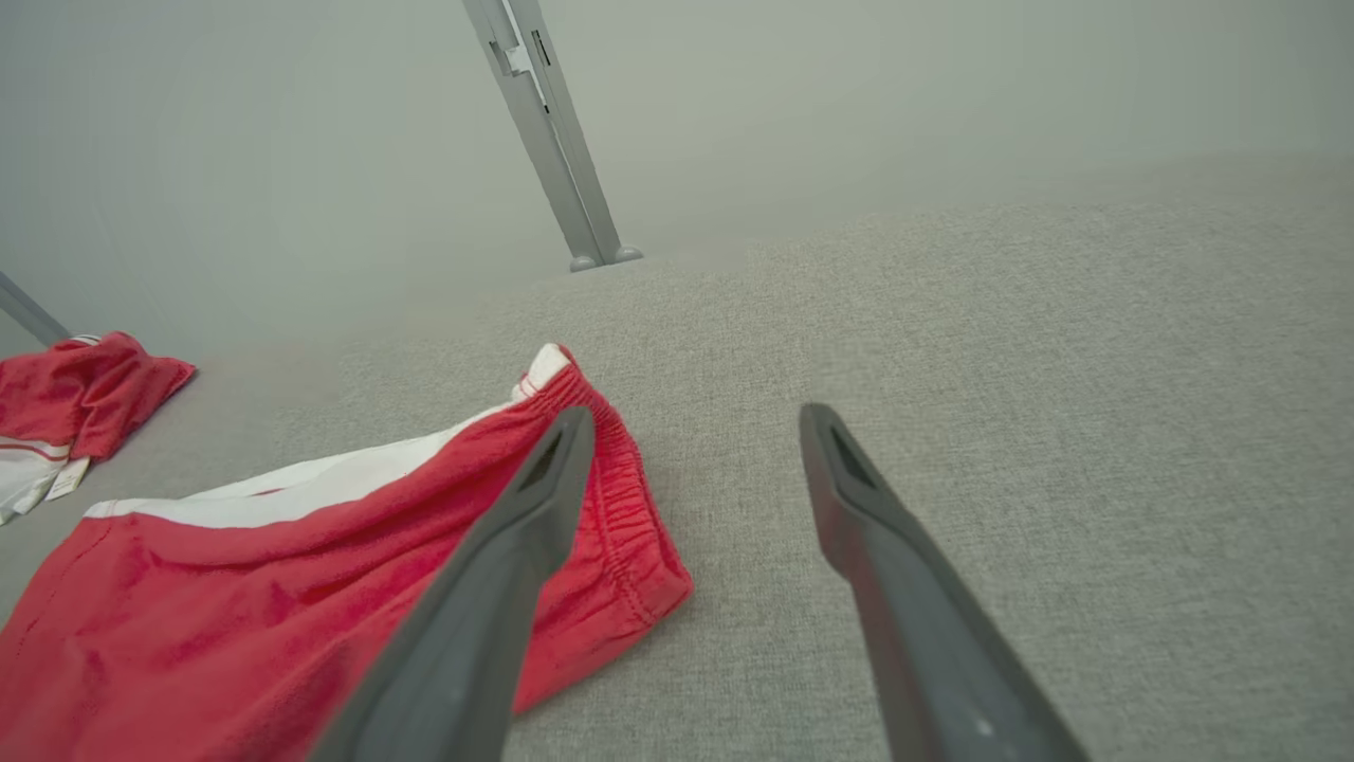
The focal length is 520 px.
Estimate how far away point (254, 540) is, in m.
0.213
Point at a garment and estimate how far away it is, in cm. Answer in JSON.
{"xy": [214, 606], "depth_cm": 20.2}
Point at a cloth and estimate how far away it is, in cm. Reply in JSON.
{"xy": [91, 363], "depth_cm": 37.1}
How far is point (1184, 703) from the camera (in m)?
0.127
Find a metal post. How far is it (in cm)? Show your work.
Pixel: (552, 114)
Endpoints: (522, 140), (576, 119)
Apparent span = √((576 - 522)² + (140 - 119)²) = 58 px
Real span ≈ 7.2 cm
Depth = focal length × real span / apparent span = 520 × 7.2 / 58 = 64.6 cm
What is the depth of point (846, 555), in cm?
8.3
